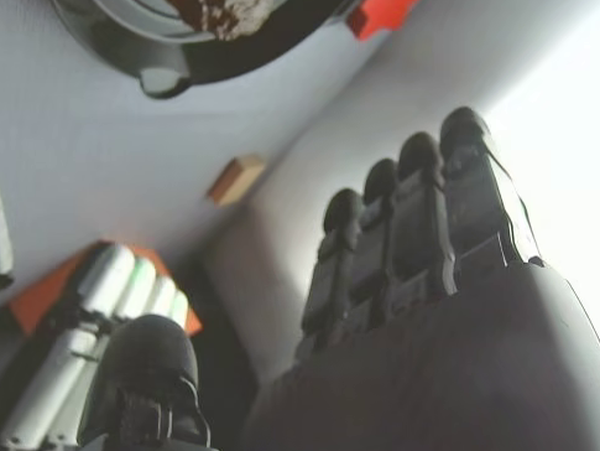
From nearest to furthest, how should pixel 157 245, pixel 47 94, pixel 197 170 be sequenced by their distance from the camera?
pixel 47 94 → pixel 197 170 → pixel 157 245

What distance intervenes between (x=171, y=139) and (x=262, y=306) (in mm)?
312

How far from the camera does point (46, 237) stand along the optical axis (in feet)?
1.083

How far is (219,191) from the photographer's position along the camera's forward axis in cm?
42.0

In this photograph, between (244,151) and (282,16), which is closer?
(282,16)

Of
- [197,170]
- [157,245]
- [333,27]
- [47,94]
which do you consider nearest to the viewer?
[47,94]

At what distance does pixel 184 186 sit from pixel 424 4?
0.828ft

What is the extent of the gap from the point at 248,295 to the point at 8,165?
1.201 feet

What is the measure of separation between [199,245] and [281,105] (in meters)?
0.258

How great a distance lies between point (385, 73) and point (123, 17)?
242 millimetres

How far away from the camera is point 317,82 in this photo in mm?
357

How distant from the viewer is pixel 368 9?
277 mm

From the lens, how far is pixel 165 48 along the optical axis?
217 millimetres

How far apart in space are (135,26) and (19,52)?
0.049 metres

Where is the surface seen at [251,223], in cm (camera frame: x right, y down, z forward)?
(-6.0, -0.2, 52.3)

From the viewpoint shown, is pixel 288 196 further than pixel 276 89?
Yes

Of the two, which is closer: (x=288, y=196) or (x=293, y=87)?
(x=293, y=87)

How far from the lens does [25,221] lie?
0.976 ft

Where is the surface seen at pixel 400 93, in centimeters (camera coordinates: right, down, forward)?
(9.0, -11.8, 37.3)

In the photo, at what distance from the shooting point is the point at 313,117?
411 millimetres

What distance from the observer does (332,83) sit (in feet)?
1.230

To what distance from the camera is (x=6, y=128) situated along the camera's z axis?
0.223 meters

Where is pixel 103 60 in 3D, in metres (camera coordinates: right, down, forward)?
(-0.081, -0.068, 0.184)
